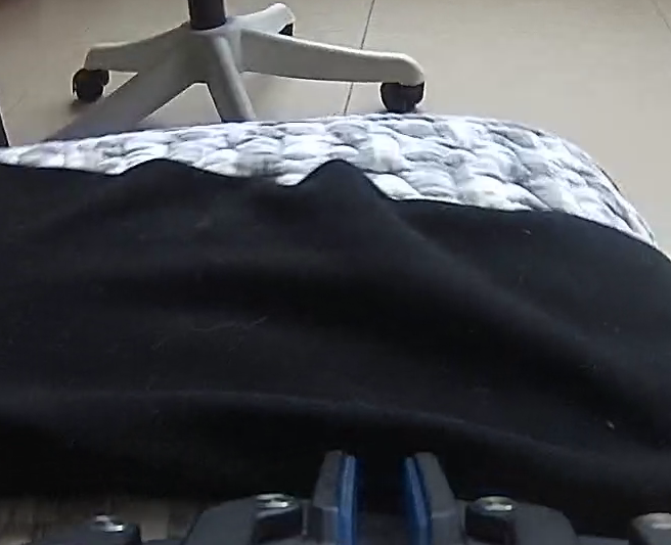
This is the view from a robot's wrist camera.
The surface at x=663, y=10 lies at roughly 143.0 cm from the camera.
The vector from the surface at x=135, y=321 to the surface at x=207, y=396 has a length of 4.3 cm.
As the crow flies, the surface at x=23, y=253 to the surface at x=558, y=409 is 16.9 cm.
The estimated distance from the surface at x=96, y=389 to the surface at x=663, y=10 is 156.3 cm.
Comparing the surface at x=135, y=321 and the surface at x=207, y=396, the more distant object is the surface at x=135, y=321.
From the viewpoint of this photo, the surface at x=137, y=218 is 24.4 cm away.
